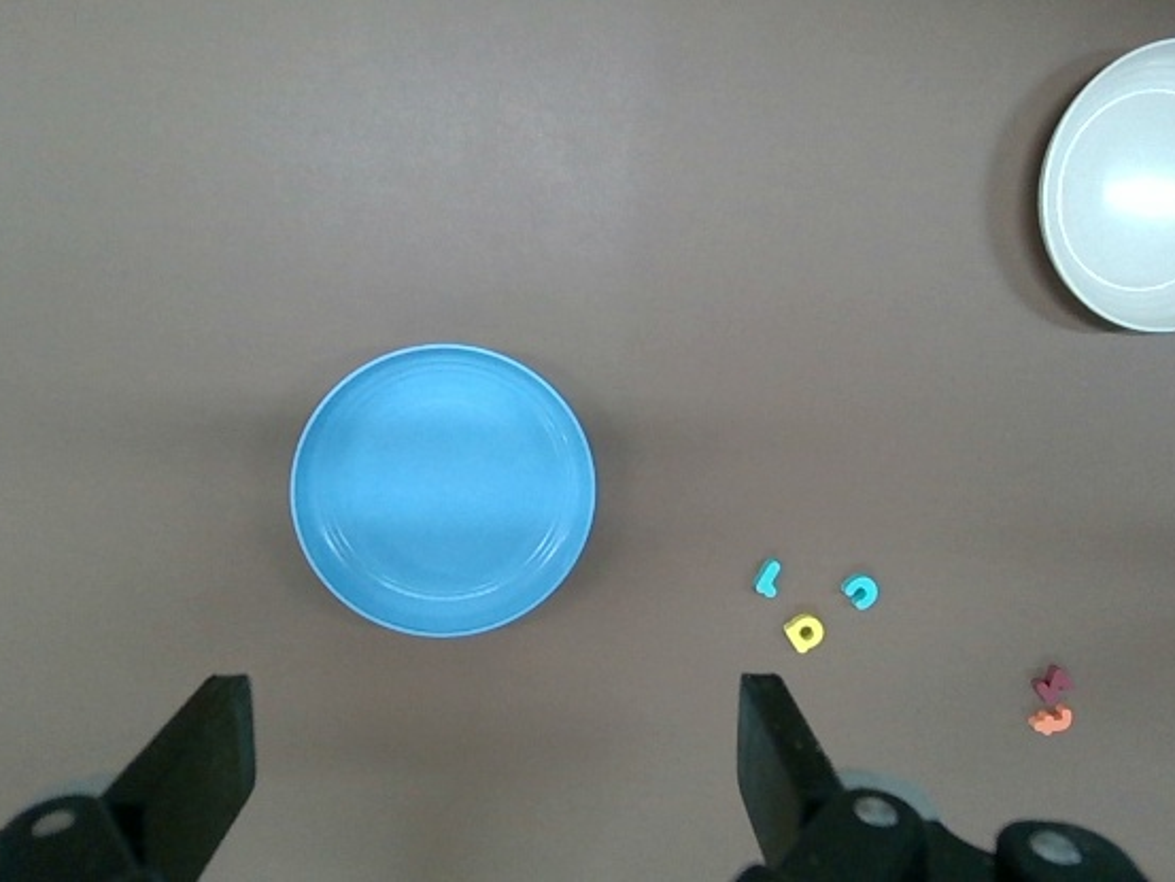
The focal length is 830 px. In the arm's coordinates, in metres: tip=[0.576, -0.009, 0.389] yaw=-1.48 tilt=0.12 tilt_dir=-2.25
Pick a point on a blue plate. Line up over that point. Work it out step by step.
Blue plate: pixel (443, 489)
Spot straight below the gripper: (482, 374)
Error right in the image: about -0.029 m
Error up in the image: about -0.079 m
Image right, in the arm's axes = (cos(yaw), sin(yaw)) = (cos(-1.48), sin(-1.48)) = (0.091, -0.996)
Image up, in the arm's axes = (-sin(yaw), cos(yaw)) = (0.996, 0.091)
Move = error right * image right + error up * image up = -0.029 * (0.091, -0.996) + (-0.079) * (0.996, 0.091) = (-0.081, 0.022) m
Target = tip + move = (0.576, -0.009) + (-0.081, 0.022) = (0.495, 0.013) m
Distance to move = sqrt((-0.081)^2 + 0.022^2) = 0.084 m
Lined up already (within 0.02 m)? 0.084 >= 0.02, so no
